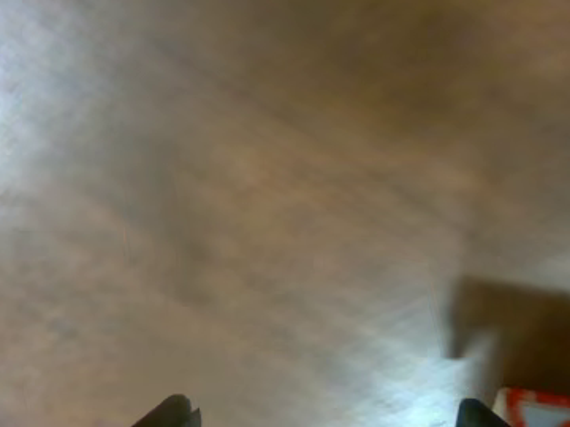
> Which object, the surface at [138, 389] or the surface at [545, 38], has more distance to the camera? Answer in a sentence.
The surface at [138, 389] is further.
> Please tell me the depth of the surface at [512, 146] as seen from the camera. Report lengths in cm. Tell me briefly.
Estimated at 8.3 cm.
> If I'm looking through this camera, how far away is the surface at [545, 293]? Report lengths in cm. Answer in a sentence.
The depth is 9.1 cm.
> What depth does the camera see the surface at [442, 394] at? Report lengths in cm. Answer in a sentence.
It's about 10.5 cm away.
